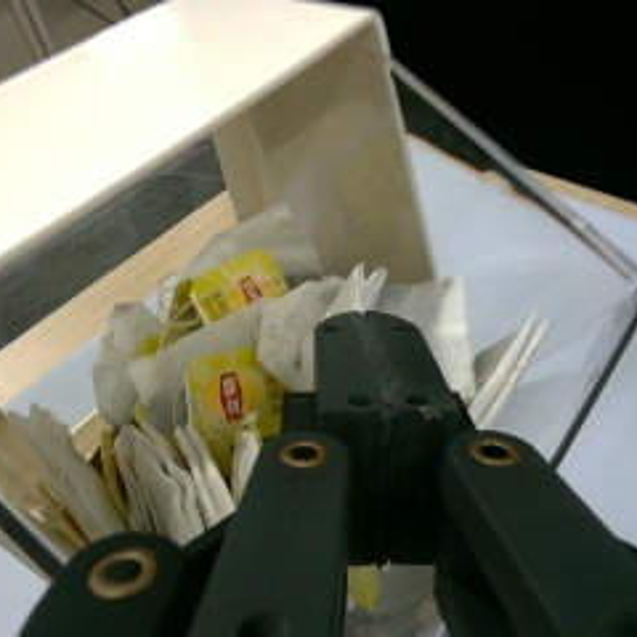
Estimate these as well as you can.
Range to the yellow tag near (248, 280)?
0.190 meters
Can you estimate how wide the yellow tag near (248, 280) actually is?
0.015 meters
